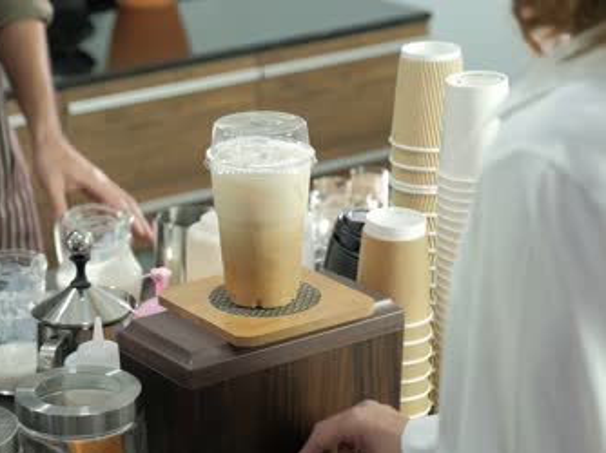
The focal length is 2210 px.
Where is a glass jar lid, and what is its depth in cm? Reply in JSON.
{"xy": [78, 401], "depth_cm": 190.1}
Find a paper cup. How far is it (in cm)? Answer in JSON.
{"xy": [398, 260], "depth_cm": 203.4}
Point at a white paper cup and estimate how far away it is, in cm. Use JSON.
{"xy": [470, 120], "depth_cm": 205.7}
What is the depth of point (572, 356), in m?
1.605
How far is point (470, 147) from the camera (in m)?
2.051
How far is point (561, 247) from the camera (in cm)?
157.7
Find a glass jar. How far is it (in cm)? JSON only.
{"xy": [6, 316], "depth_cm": 223.1}
